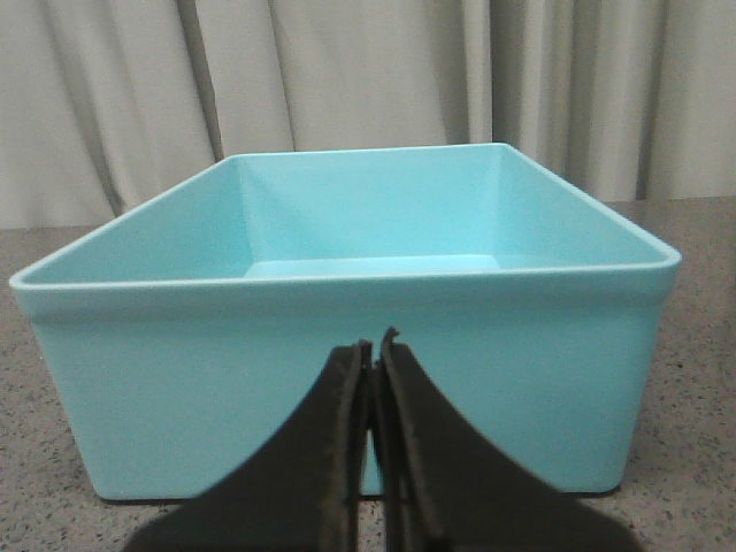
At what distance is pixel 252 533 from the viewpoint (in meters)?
0.06

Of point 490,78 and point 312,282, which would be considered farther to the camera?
point 490,78

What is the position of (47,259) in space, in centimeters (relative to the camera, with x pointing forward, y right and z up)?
(22.9, -12.9, -0.4)

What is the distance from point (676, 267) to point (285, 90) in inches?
21.46

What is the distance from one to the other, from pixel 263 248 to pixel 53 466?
0.900ft

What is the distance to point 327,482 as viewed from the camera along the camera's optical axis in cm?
6.7

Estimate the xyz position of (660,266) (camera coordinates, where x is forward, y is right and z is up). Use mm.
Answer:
(189, 97, -5)

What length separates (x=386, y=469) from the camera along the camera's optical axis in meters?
0.10

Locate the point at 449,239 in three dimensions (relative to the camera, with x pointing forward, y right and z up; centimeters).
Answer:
(50.5, 7.2, 1.0)

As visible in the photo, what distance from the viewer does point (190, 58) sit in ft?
2.10

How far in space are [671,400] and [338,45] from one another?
1.645ft

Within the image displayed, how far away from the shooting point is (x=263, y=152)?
0.66 metres

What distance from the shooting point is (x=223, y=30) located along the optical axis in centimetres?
61.3

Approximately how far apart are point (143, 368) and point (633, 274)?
0.17m

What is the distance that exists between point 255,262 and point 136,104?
0.928 ft

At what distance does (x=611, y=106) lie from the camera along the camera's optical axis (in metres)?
0.66

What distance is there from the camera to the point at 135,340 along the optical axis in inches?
8.01

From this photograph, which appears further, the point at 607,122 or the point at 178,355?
the point at 607,122

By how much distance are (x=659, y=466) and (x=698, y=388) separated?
0.07 metres

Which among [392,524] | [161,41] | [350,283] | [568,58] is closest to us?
[392,524]

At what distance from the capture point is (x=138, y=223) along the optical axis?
0.30 meters

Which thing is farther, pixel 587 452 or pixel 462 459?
pixel 587 452

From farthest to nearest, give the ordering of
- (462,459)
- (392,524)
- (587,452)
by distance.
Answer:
(587,452)
(392,524)
(462,459)
